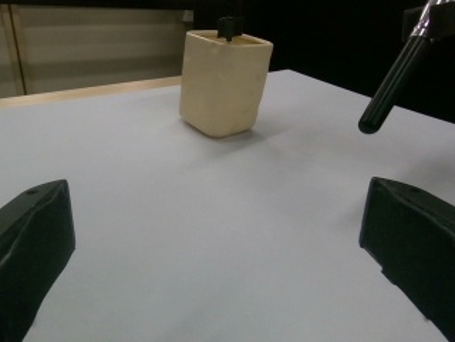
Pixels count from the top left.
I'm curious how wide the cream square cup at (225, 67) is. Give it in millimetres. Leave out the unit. 94
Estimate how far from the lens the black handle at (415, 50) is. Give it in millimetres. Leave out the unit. 231
